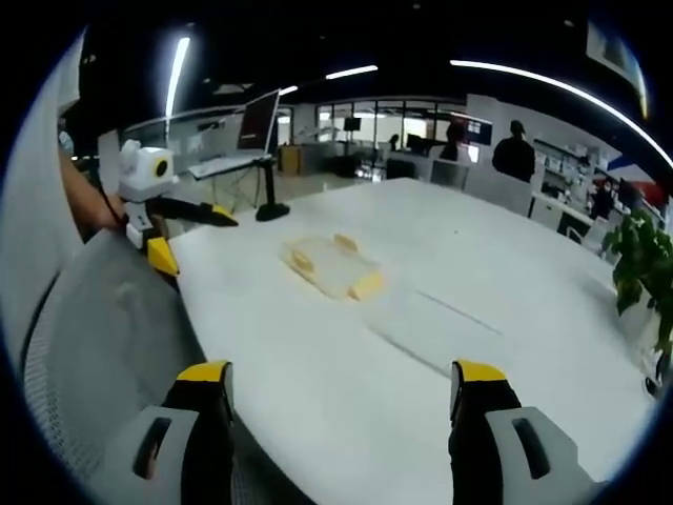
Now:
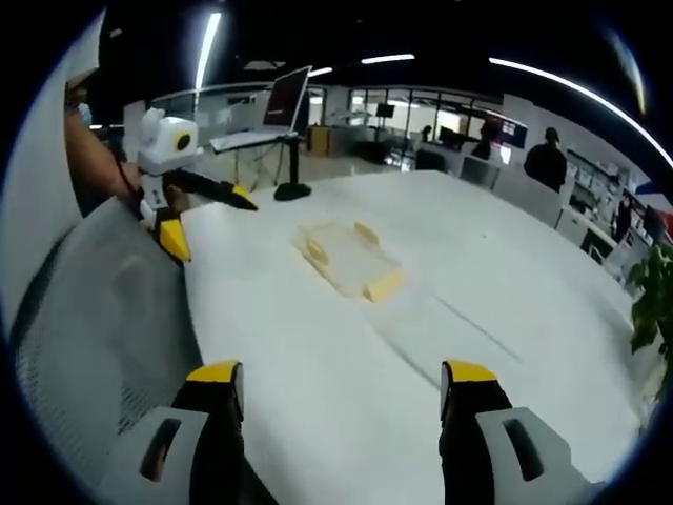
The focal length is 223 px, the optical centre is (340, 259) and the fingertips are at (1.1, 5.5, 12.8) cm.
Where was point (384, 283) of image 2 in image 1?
[367, 283]
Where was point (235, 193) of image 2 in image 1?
[214, 211]
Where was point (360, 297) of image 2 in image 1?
[346, 297]
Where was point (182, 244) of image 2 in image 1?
[169, 259]
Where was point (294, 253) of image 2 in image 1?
[281, 265]
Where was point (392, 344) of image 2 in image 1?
[384, 335]
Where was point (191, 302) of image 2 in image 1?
[191, 315]
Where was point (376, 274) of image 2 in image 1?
[359, 276]
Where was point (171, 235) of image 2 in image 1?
[159, 251]
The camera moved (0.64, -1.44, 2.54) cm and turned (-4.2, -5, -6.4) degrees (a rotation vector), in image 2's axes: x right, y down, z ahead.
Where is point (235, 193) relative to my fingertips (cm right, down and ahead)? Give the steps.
In image 1: (214, 211)
Lens distortion: too large to triangulate
Depth ≈ 26.2 cm
Right of the camera ≈ -13.9 cm
Down from the camera ≈ -8.7 cm
From the fingertips = (right, down, depth) - fingertips = (-13.9, -8.7, 26.2) - (1.1, 5.5, 12.8) = (-15.0, -14.2, 13.4) cm
Would the fingertips close on that exact spot? no
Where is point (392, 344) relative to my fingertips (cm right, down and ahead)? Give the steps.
In image 1: (384, 335)
Lens distortion: too large to triangulate
Depth ≈ 22.4 cm
Right of the camera ≈ 5.7 cm
Down from the camera ≈ 9.2 cm
From the fingertips = (right, down, depth) - fingertips = (5.7, 9.2, 22.4) - (1.1, 5.5, 12.8) = (4.6, 3.7, 9.6) cm
Would the fingertips close on that exact spot? no
